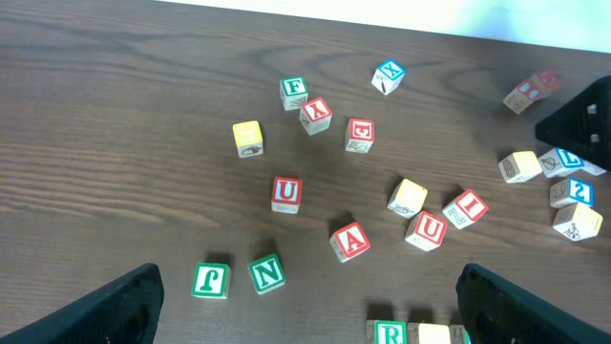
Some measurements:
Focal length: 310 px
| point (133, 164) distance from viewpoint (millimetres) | 364 |
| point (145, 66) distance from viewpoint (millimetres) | 426 |
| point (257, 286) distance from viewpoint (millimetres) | 293 |
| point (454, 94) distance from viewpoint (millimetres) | 459 |
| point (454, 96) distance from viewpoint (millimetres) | 456 |
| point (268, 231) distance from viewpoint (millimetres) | 346 |
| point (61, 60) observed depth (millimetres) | 418 |
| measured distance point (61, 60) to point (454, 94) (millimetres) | 556 |
